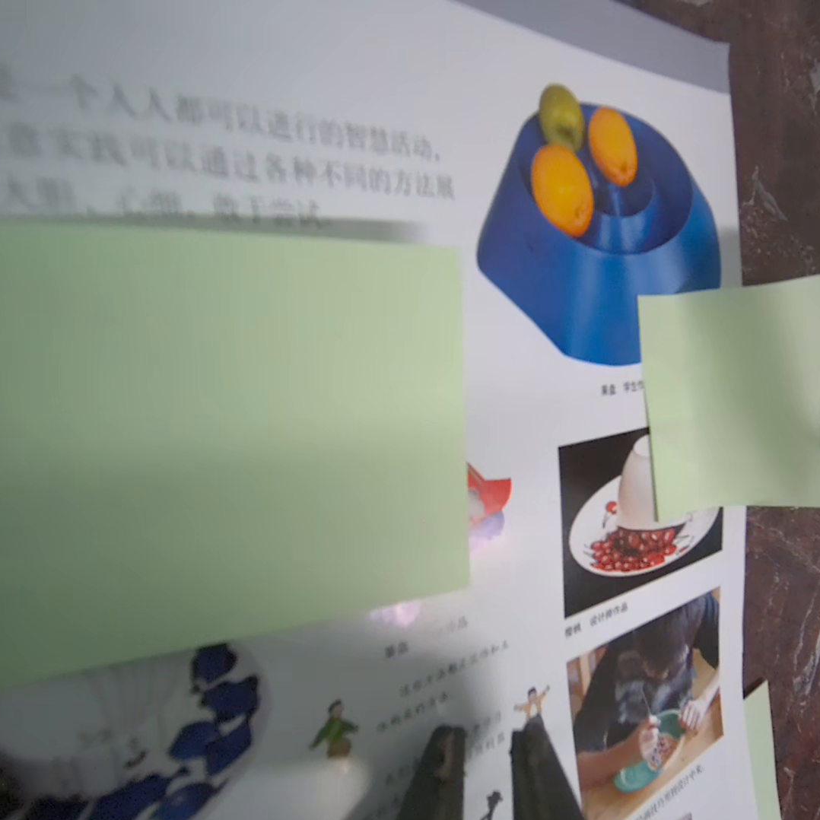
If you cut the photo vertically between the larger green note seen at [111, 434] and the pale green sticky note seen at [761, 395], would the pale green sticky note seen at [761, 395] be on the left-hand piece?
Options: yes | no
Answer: no
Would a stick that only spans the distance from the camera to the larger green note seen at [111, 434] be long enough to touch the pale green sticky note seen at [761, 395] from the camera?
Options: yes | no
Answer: no
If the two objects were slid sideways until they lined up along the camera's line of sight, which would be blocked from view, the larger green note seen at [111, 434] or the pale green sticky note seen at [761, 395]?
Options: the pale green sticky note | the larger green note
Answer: the pale green sticky note
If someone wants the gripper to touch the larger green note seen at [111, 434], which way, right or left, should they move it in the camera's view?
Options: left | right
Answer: left
